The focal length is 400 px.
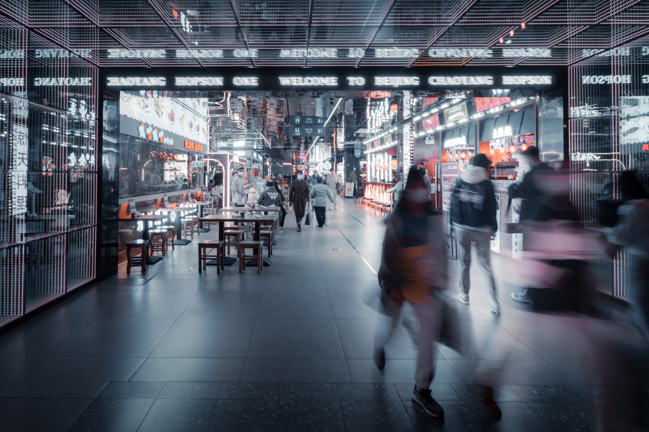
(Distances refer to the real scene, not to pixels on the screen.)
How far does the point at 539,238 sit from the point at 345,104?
39.2 feet

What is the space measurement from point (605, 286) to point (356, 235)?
6.75 meters

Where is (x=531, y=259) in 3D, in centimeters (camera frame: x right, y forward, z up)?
(148, 289, -31)

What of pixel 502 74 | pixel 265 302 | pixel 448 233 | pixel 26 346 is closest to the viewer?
pixel 26 346

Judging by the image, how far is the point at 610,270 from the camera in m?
5.20

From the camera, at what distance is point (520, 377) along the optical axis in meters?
3.21

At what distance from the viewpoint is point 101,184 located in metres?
6.20

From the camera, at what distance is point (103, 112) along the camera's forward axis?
6201mm

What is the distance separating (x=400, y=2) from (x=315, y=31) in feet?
4.01

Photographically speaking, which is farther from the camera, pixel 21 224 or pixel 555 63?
pixel 555 63

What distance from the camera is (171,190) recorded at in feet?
40.6

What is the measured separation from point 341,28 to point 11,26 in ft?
12.3

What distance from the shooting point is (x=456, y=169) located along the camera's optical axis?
26.7 ft

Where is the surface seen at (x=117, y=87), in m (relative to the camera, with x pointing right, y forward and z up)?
(-3.23, 6.27, 2.00)

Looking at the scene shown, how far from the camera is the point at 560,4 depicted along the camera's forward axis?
4741 mm

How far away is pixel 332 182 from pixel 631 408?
67.1ft

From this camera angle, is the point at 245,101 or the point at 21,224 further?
the point at 245,101

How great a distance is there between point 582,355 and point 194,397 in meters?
3.25

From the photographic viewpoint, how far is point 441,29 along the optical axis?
17.9ft

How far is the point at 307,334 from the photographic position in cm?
411

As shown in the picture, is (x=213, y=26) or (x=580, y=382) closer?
(x=580, y=382)

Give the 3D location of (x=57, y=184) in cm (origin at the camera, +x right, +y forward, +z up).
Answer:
(-342, 515, 41)

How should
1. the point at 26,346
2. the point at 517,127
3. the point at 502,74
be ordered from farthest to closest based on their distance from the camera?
the point at 517,127 > the point at 502,74 > the point at 26,346
